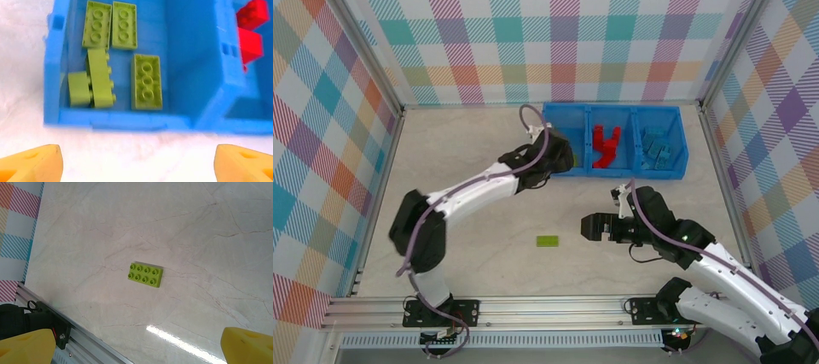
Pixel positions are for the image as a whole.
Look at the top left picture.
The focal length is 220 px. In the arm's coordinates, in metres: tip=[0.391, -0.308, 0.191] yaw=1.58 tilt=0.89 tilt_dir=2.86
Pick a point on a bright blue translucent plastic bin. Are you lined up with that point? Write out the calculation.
Bright blue translucent plastic bin: pixel (128, 120)
Going straight down, the gripper lands at: (85, 160)
Gap right in the image ≈ 0.030 m
Gap up in the image ≈ 0.035 m
Image right, in the arm's axes = (cos(yaw), sin(yaw)) = (cos(1.58), sin(1.58)) = (-0.009, 1.000)
Image up, in the arm's axes = (-sin(yaw), cos(yaw)) = (-1.000, -0.009)
Move = gap right × image right + gap up × image up = 0.030 × (-0.009, 1.000) + 0.035 × (-1.000, -0.009) = (-0.035, 0.030) m
Target = tip + move = (0.391, -0.308) + (-0.035, 0.030) = (0.356, -0.278) m
Distance to move = √((-0.035)² + 0.030²) = 0.046 m
Lined up (within 0.02 m)? 0.046 ≥ 0.02, so no
